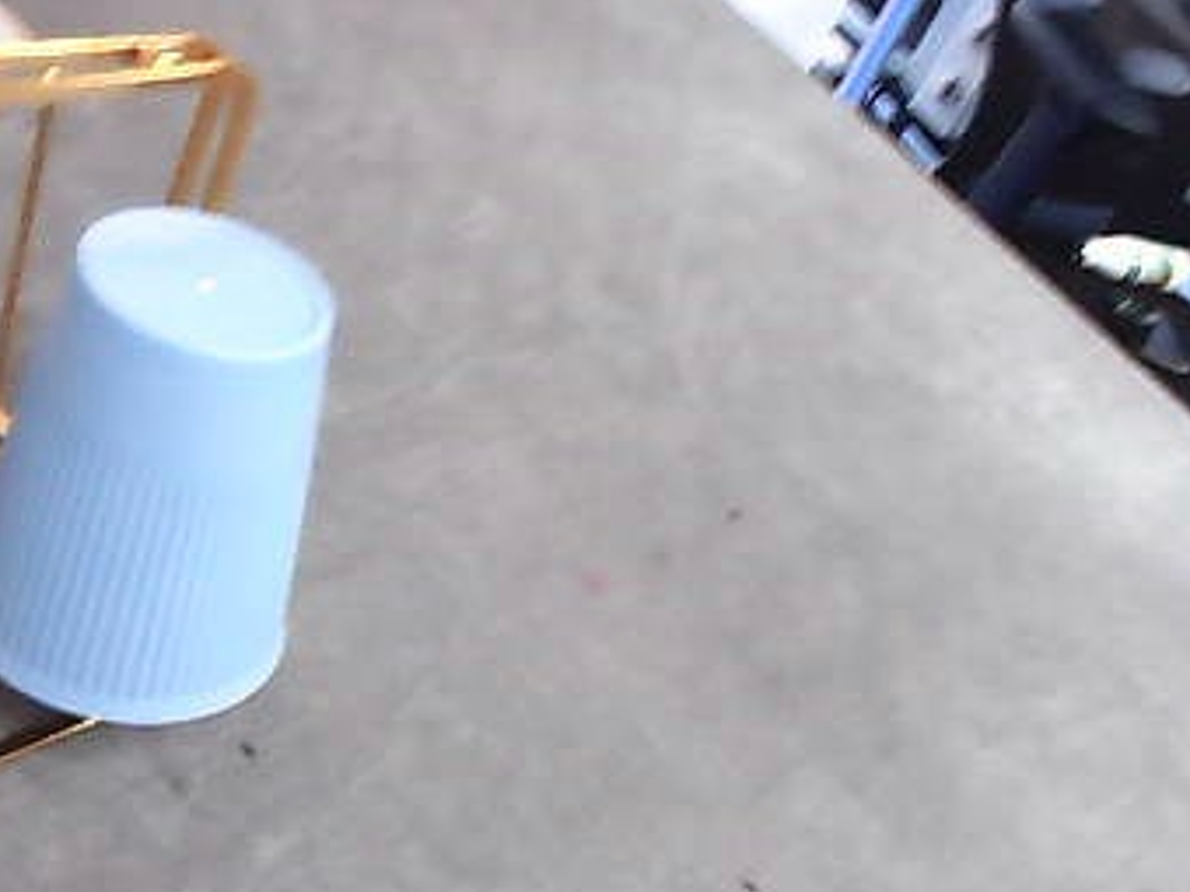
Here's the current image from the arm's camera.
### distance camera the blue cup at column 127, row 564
37.0 centimetres from the camera.

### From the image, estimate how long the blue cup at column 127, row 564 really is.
I'd put the blue cup at column 127, row 564 at 12.6 centimetres.

